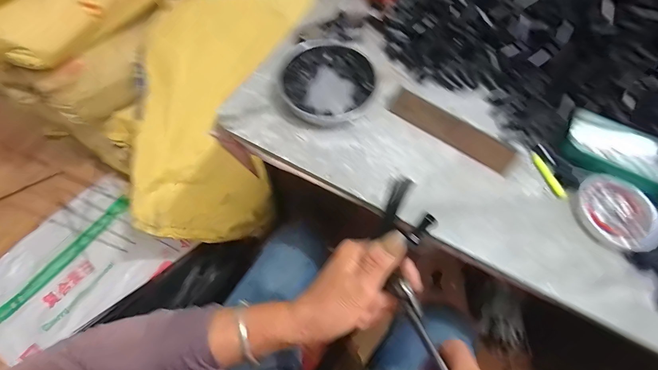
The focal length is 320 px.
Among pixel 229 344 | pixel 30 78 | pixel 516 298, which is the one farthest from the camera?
pixel 516 298

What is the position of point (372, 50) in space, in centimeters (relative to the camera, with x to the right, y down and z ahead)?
(7.0, -21.7, 50.9)

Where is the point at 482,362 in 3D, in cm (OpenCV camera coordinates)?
(51.2, 59.2, 105.3)

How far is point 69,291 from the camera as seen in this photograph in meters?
1.116

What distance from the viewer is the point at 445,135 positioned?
1.412 ft

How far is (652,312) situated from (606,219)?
0.364 feet

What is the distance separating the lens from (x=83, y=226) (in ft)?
4.003

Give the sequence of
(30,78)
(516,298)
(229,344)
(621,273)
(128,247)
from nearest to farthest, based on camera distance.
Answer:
(229,344)
(621,273)
(30,78)
(516,298)
(128,247)

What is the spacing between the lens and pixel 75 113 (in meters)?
0.918

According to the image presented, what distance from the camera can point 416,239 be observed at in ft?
0.872

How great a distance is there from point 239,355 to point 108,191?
1.272 m

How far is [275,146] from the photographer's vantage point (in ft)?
1.431

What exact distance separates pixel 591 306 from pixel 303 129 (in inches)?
15.99

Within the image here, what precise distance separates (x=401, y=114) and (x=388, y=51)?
0.454 ft

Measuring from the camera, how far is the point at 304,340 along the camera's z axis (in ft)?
0.878

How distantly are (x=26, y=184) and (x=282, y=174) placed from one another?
1241mm

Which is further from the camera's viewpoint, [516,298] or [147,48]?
[516,298]

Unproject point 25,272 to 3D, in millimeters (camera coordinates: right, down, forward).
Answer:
(-1089, 315, 1133)

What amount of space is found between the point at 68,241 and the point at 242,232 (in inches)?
31.38

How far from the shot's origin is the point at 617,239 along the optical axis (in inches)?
15.31

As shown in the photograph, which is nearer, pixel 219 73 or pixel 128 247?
pixel 219 73

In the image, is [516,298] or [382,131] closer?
[382,131]

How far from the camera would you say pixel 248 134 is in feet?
1.440
